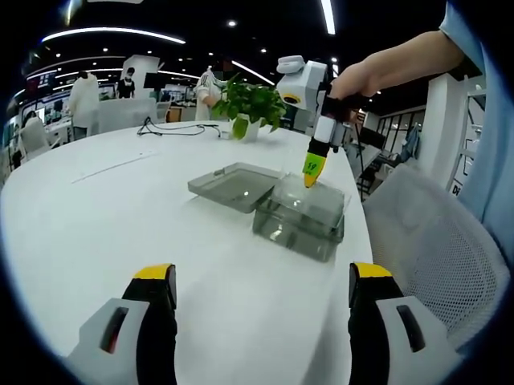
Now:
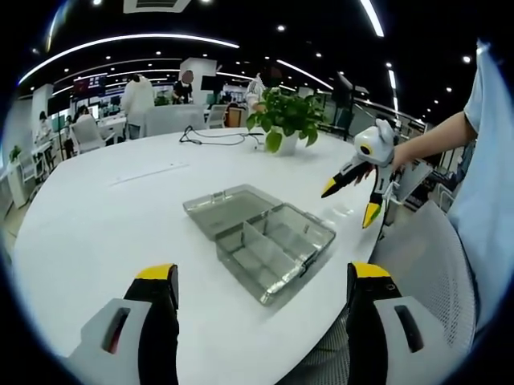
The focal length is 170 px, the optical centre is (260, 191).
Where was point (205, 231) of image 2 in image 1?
[231, 205]
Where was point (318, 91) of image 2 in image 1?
[258, 85]
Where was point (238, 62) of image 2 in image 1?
[180, 59]
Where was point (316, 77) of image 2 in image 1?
[256, 72]
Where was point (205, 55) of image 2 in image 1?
[149, 52]
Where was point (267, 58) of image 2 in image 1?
[210, 54]
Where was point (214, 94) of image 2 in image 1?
[155, 92]
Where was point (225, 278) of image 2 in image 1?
[273, 249]
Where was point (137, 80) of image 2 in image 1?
[85, 77]
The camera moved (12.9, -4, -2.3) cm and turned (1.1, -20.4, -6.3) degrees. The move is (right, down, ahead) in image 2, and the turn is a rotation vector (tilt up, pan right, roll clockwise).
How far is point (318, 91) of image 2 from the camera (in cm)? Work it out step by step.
Match in image 1: (258, 85)
Lens distortion: too large to triangulate
Depth by eye ≈ 462.9 cm
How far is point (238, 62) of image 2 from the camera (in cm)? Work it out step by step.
Match in image 1: (180, 59)
Lens distortion: too large to triangulate
Depth by eye ≈ 458.2 cm
